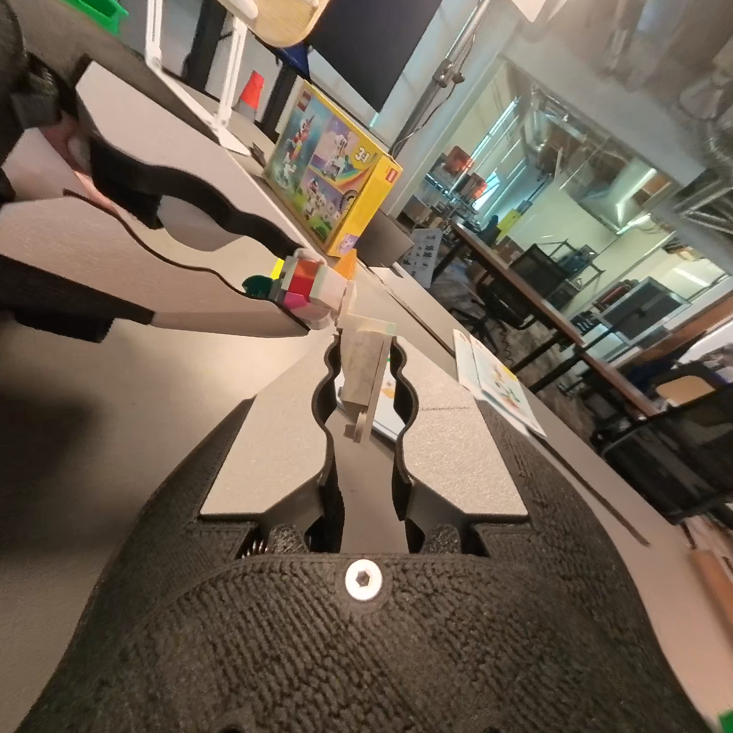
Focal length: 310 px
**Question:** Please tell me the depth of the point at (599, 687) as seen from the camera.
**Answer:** 4.0 centimetres

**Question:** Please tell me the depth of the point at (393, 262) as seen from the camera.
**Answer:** 58.1 centimetres

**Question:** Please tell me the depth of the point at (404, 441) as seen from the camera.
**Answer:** 8.0 centimetres

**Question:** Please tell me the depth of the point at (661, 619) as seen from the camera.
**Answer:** 30.5 centimetres

